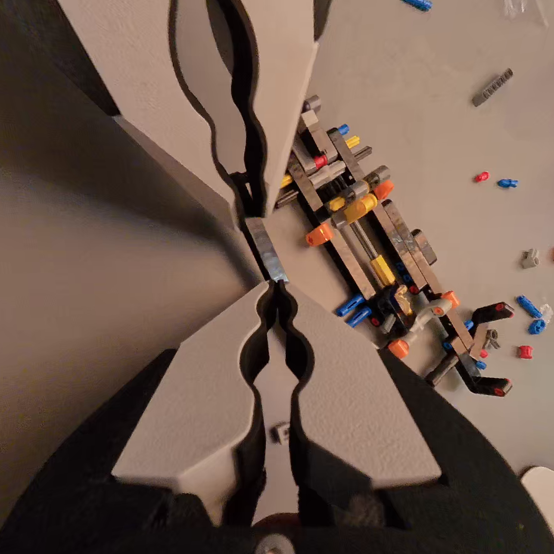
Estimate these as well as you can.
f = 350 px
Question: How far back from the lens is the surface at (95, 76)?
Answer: Around 9.4cm

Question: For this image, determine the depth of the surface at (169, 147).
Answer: Around 11.2cm

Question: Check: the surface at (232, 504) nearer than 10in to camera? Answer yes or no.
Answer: Yes

